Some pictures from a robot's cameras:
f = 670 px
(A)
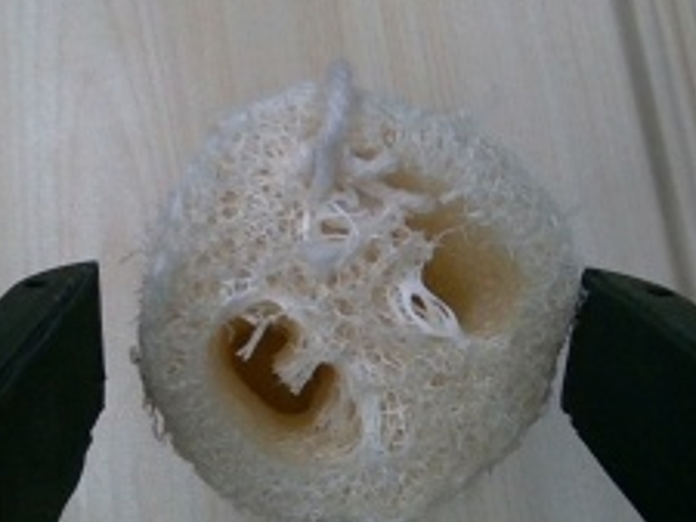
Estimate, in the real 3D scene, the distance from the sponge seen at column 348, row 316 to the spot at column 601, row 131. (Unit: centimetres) approx 11.5 centimeters
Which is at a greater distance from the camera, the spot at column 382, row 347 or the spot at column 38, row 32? It's the spot at column 38, row 32.
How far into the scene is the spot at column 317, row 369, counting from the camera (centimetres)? That's 9.3 centimeters.
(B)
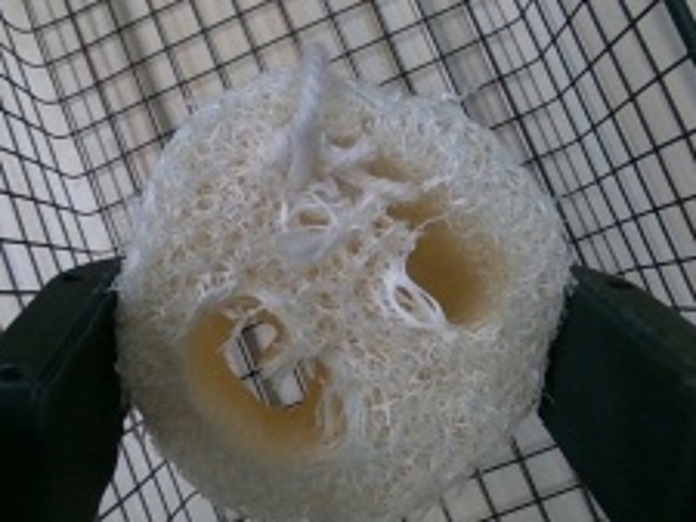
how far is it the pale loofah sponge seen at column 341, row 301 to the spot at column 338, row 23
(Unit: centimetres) Estimated: 15.6 centimeters.
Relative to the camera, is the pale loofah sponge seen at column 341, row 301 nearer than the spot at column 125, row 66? Yes
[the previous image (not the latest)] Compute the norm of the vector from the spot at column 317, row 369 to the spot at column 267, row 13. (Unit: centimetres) That's roughly 11.7 centimeters.
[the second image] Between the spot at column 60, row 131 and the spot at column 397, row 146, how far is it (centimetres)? Roughly 17.1 centimeters in a straight line.
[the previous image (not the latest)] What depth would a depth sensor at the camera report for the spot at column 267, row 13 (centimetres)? I'd estimate 17.6 centimeters.
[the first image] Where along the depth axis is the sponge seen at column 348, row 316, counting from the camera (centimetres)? Somewhere near 9.0 centimeters.
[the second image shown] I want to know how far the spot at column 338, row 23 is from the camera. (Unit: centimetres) 20.8 centimeters, roughly.
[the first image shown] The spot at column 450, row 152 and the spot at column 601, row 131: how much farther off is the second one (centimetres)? 8.6 centimeters.
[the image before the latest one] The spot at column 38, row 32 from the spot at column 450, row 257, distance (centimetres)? 13.8 centimeters
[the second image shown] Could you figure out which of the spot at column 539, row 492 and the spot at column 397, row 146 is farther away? The spot at column 539, row 492 is deeper.
